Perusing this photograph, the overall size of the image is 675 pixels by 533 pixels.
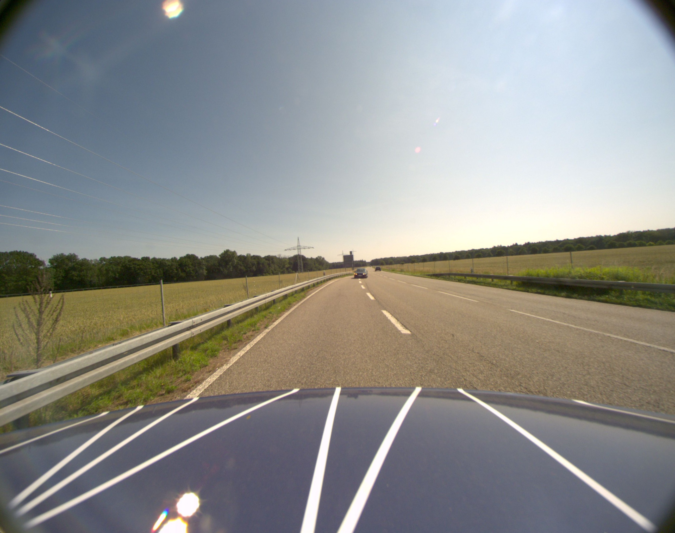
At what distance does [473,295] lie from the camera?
12.6 m

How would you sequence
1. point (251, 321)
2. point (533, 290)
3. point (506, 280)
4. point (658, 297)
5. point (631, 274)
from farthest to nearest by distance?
point (506, 280) > point (533, 290) > point (631, 274) > point (658, 297) > point (251, 321)

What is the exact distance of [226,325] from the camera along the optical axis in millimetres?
5350

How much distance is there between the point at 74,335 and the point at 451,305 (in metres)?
16.0

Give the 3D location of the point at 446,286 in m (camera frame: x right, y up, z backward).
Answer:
(7.89, -1.30, -17.40)

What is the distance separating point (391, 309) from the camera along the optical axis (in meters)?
9.16

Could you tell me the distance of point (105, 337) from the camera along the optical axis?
35.2 feet

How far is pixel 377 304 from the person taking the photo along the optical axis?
1060cm

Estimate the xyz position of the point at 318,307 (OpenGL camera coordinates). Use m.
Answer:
(-0.88, -1.64, -10.11)

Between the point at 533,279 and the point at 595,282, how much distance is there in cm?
287

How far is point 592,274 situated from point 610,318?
5.93 m

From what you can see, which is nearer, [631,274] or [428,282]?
[631,274]

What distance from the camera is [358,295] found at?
1383cm

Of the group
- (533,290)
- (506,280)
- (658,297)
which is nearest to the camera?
(658,297)

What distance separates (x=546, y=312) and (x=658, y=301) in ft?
12.2

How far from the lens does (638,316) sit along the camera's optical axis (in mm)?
7157

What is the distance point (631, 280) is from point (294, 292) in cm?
1487

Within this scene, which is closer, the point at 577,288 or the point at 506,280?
the point at 577,288

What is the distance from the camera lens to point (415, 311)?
28.5 feet

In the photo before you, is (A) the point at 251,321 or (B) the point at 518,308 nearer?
(A) the point at 251,321

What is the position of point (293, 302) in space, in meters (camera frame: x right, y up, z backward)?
(-2.16, -1.59, -11.29)

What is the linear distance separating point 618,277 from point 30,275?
17203 millimetres

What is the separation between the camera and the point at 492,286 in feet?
52.4
